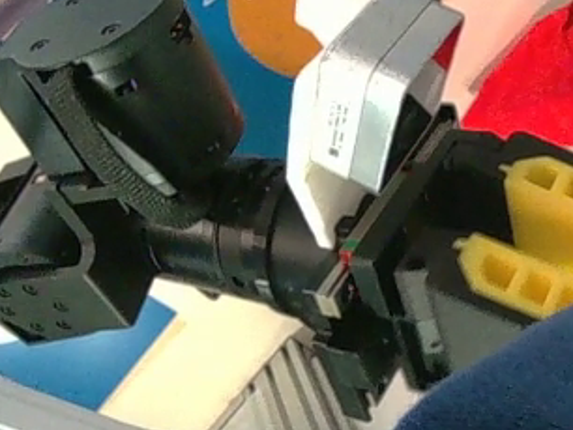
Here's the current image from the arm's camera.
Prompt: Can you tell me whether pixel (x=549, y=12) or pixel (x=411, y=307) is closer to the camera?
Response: Pixel (x=411, y=307).

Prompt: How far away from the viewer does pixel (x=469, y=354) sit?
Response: 0.201 metres.

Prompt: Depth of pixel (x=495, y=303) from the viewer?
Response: 0.191 metres.

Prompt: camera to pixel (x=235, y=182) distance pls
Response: 0.271 metres.

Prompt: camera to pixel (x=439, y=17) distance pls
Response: 0.190 metres.

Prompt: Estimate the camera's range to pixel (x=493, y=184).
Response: 0.231 metres.

